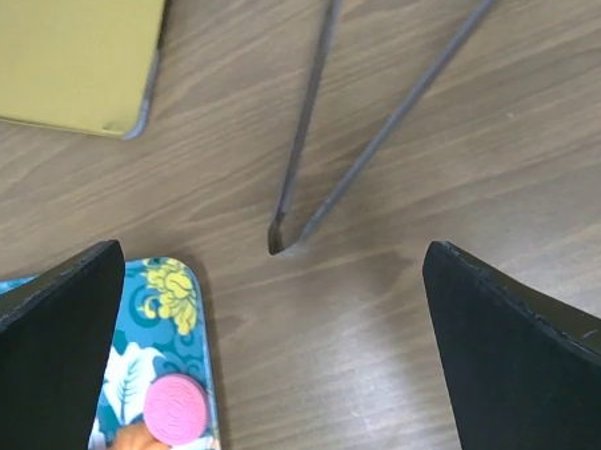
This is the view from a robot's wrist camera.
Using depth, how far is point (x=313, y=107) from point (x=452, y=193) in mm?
101 mm
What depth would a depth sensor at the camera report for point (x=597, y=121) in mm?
298 mm
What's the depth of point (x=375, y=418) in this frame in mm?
293 mm
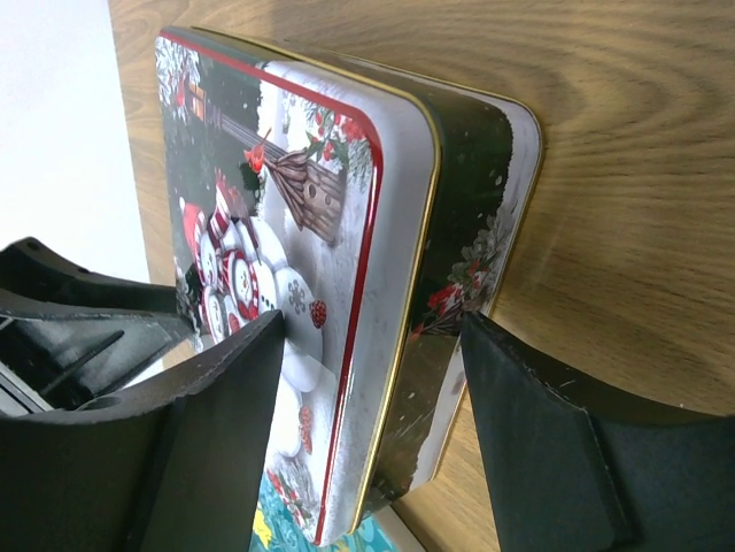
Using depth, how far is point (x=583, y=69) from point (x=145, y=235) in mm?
629 mm
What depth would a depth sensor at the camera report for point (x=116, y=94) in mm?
589 mm
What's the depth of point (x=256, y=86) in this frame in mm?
132 mm
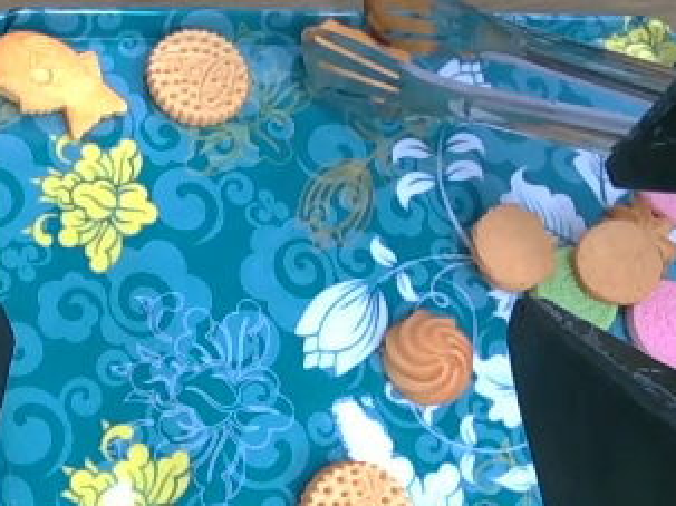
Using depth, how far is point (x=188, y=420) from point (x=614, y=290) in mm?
208 mm
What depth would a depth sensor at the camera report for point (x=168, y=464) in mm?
344 mm
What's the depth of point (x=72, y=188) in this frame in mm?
364 mm
